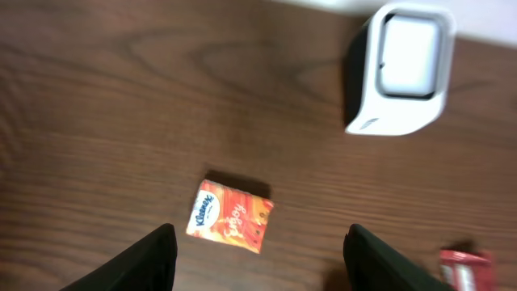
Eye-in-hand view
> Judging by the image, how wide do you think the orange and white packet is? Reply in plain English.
Width-wise, the orange and white packet comes in at 5 centimeters.
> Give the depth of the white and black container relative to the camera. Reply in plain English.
The white and black container has a depth from the camera of 26 centimeters.
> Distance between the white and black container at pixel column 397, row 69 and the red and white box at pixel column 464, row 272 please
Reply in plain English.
Measured in 3D, the distance from the white and black container at pixel column 397, row 69 to the red and white box at pixel column 464, row 272 is 23 centimeters.
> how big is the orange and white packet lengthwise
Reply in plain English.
Lengthwise, the orange and white packet comes in at around 7 centimeters.
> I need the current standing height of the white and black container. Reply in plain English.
As it sits, the white and black container is 9 centimeters tall.
